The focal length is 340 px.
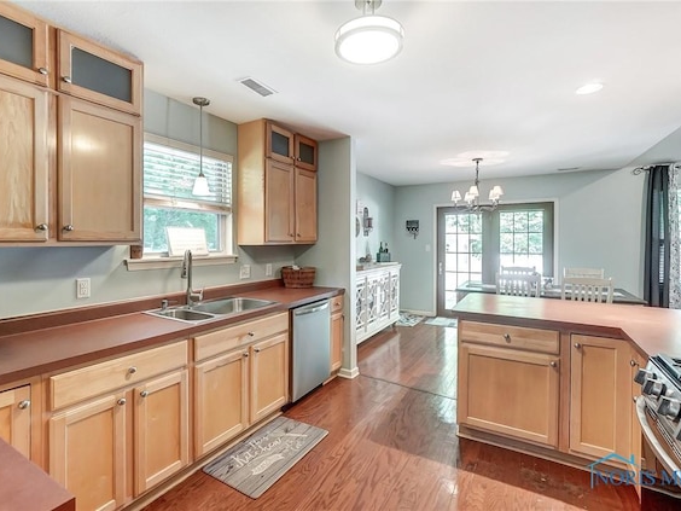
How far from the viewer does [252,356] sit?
2.34 metres

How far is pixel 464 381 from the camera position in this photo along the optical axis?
2.35m

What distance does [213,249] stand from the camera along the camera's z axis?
9.62 ft

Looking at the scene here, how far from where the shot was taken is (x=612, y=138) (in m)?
3.50

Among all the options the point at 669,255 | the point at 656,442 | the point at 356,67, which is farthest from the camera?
the point at 669,255

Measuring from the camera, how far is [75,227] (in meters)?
1.67

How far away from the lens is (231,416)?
2186 mm

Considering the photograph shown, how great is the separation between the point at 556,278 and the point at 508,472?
411cm

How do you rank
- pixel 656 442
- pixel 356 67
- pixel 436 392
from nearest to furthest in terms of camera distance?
pixel 656 442, pixel 356 67, pixel 436 392

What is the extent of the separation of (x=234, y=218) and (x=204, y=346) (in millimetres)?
1367

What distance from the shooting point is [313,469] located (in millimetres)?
2055

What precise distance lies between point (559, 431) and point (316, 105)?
2721mm

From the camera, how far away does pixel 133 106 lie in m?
1.91

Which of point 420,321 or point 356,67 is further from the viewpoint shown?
point 420,321

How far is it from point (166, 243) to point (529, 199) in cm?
524

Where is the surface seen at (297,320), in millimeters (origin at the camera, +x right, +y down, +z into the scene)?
(-349, 527, 2754)

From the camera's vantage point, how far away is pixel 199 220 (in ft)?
9.21

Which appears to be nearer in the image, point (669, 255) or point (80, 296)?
point (80, 296)

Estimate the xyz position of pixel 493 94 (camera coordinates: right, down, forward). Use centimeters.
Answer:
(108, -114, 246)

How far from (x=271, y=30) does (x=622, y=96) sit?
2.50 metres

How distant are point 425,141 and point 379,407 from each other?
2627 mm

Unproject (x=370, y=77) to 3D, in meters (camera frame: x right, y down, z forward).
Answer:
(0.19, -1.14, 2.19)
